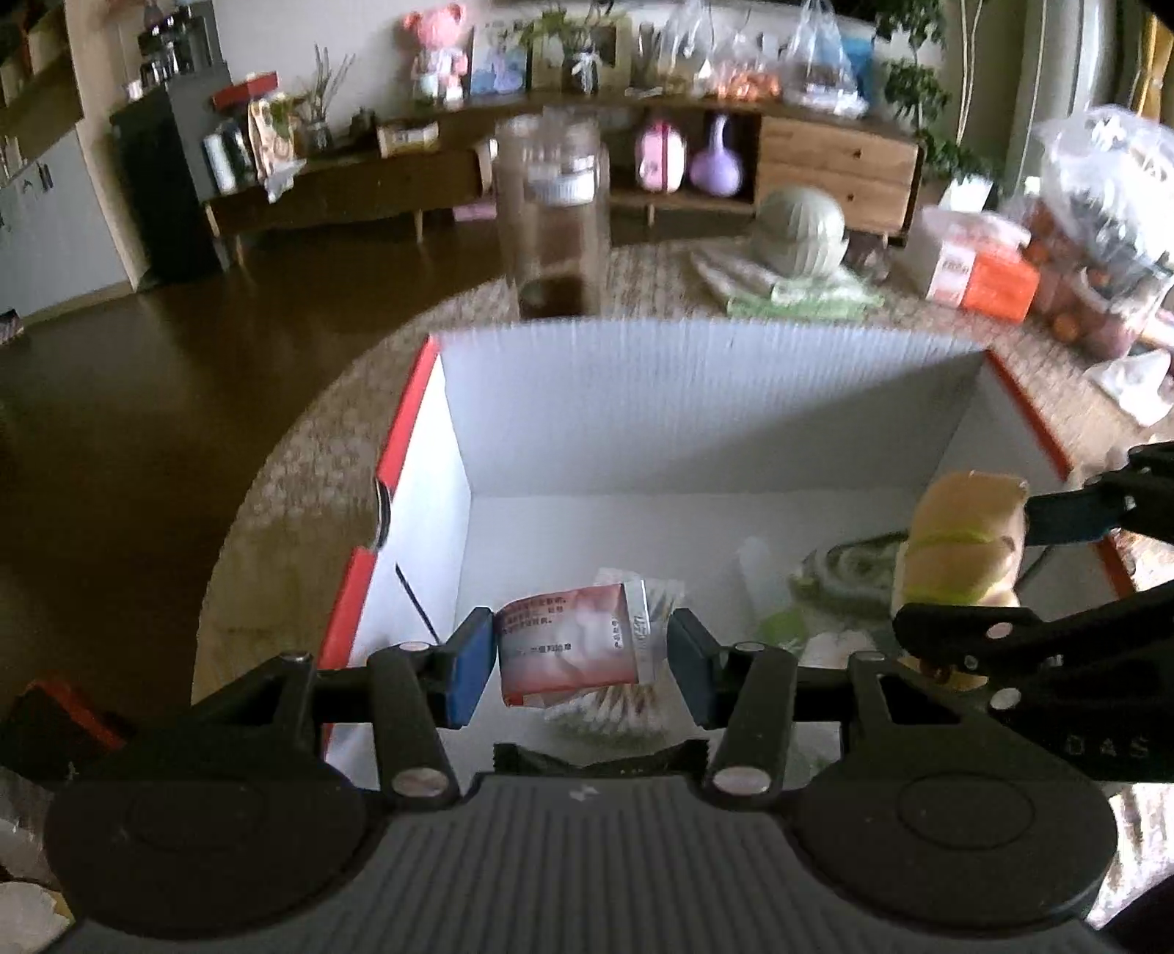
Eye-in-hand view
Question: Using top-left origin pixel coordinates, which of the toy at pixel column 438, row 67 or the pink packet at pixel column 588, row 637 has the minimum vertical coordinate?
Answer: the toy

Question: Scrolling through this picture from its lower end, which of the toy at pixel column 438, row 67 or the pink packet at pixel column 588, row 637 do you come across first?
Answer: the pink packet

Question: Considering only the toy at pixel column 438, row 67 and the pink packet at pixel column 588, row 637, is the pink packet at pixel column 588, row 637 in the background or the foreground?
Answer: the foreground

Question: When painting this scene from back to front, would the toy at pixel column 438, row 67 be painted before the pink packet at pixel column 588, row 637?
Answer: yes

